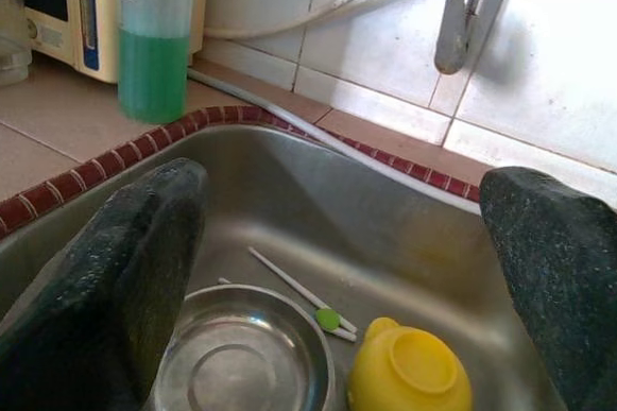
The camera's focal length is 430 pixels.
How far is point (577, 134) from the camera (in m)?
0.42
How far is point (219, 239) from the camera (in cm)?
48.6
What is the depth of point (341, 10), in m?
0.47
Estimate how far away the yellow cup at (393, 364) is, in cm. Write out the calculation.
Physical span ~ 9.2 cm
Edge pixels: (353, 364), (462, 364)
Span in pixels = 462 - 353 = 109 px
Depth = focal length * physical span / span in pixels = 430 * 9.2 / 109 = 36.3 cm
